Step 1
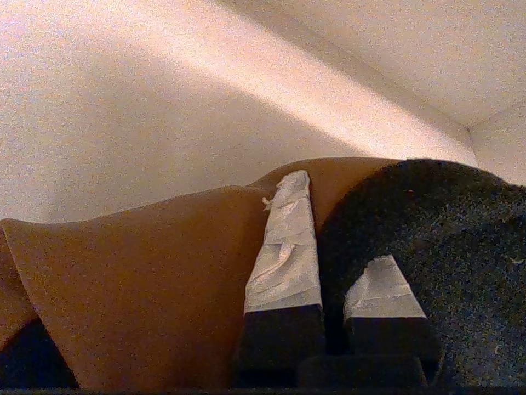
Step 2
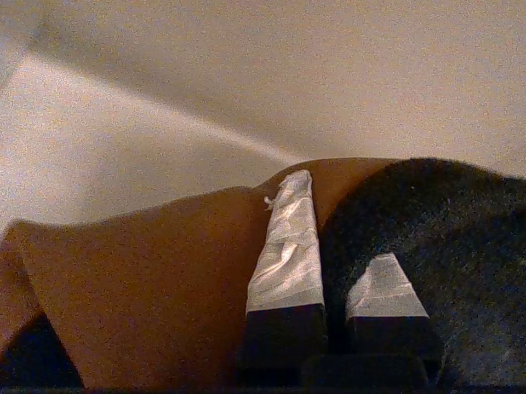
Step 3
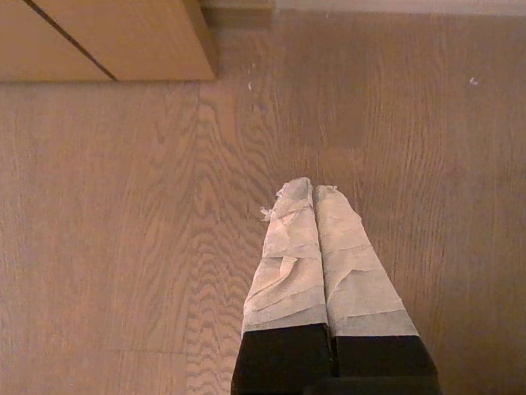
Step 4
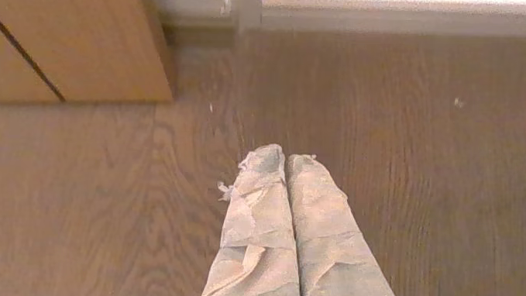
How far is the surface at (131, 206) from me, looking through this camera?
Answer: Roughly 0.675 m from the viewpoint.
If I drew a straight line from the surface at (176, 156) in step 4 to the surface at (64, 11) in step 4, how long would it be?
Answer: 0.262 m
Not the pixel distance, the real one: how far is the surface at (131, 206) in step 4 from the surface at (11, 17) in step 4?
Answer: They're about 0.282 m apart.
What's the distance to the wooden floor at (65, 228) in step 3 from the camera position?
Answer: About 0.621 m.
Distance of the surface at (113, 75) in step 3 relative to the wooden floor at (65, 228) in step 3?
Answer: Around 0.248 m, point to point.
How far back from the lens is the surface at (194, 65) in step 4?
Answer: The surface at (194, 65) in step 4 sits about 0.749 m away.
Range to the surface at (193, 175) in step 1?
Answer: Maybe 0.338 m.
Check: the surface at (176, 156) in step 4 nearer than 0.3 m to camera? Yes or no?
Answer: no
